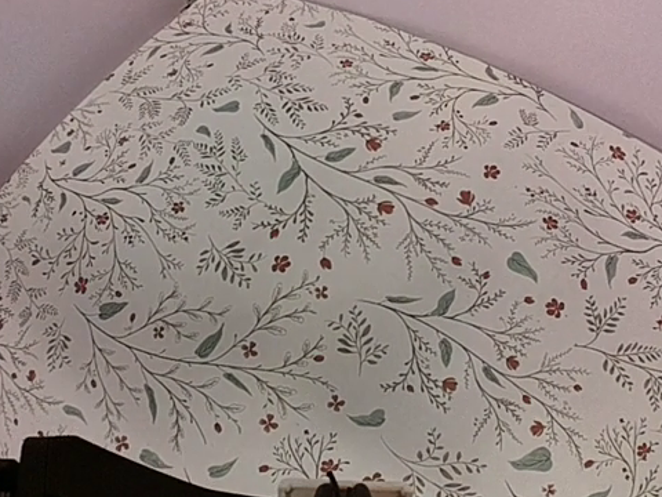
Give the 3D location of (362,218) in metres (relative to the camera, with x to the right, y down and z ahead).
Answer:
(0.027, -0.026, 0.417)

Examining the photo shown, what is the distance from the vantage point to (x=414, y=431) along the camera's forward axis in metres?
0.33

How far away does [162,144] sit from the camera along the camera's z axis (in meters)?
0.49

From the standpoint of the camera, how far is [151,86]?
54.6 cm

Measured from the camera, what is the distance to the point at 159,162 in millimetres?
482

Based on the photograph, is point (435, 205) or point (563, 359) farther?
point (435, 205)

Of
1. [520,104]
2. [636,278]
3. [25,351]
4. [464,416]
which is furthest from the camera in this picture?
[520,104]

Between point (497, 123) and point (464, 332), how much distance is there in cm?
22.2

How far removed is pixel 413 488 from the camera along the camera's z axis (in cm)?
31.0

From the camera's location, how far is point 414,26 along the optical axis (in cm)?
52.7

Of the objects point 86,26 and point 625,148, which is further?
point 86,26

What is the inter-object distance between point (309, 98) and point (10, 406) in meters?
0.45

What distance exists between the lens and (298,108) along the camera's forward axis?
0.49 m

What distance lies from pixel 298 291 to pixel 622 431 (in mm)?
292

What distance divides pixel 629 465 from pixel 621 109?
0.36 meters

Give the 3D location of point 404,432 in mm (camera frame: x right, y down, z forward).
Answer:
(55, 137, 329)

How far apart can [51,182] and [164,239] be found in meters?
0.20

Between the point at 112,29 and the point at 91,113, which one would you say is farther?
the point at 112,29

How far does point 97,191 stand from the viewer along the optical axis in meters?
0.48

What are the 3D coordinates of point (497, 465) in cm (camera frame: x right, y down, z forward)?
(12.3, 16.0, 30.8)

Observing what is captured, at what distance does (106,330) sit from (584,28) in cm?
54.5

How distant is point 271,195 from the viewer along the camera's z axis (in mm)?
441

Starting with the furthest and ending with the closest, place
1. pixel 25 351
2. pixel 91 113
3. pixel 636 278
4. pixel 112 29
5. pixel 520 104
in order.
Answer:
pixel 112 29
pixel 91 113
pixel 520 104
pixel 25 351
pixel 636 278
